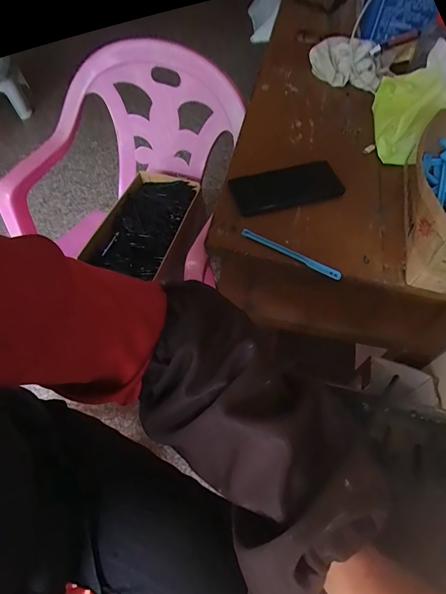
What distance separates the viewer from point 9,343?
0.698 ft

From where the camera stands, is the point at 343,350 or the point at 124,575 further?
the point at 343,350

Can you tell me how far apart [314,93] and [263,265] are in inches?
15.13

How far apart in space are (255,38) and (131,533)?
1533 mm

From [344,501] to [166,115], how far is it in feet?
2.76

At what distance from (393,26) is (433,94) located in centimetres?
30.8

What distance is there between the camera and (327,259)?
1.692 feet

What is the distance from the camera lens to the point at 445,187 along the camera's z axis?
499 mm

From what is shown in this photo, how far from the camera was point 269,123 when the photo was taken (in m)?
0.61

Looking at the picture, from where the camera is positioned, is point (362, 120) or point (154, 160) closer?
point (362, 120)

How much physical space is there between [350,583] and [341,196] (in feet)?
1.56

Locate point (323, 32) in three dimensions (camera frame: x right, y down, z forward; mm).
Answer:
(231, -608, 815)

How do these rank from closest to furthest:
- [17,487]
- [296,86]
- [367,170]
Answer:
[17,487], [367,170], [296,86]

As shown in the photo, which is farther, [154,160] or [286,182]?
[154,160]

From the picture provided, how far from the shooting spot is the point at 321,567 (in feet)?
0.63

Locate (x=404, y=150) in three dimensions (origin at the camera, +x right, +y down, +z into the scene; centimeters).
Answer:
(27.7, -22.3, 54.1)

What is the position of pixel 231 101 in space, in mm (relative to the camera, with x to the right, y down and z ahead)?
(16, -375, 680)

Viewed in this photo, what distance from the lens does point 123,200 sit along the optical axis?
743 millimetres

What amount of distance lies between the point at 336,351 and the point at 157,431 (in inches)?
17.34

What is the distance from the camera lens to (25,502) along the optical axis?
0.37 m

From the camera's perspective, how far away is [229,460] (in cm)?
23.2

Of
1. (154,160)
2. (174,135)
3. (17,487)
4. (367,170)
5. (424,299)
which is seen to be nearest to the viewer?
(17,487)

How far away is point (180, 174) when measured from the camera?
33.01 inches
